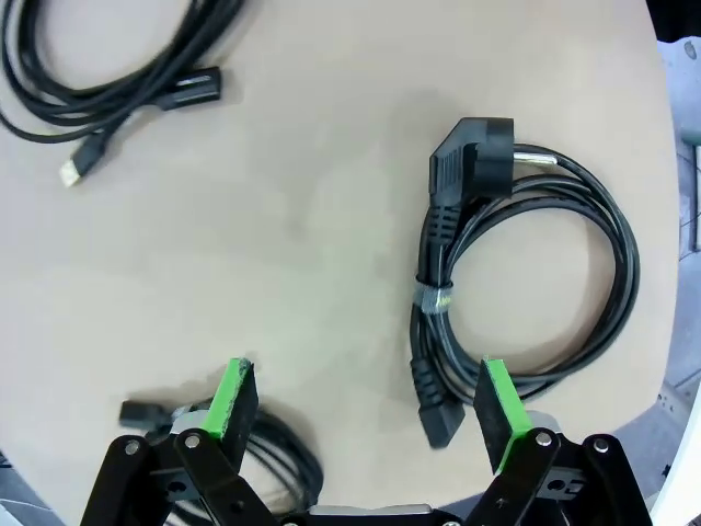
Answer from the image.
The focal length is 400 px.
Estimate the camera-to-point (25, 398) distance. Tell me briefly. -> It's about 0.22 metres away.
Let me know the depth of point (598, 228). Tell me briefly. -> Looks like 0.20 metres.
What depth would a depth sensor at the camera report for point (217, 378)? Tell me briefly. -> I'd say 0.22 metres.
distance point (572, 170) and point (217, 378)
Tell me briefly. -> Straight line: 0.23 metres.
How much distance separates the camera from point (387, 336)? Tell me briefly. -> Its depth is about 0.22 metres.
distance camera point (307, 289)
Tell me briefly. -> About 0.20 metres from the camera.
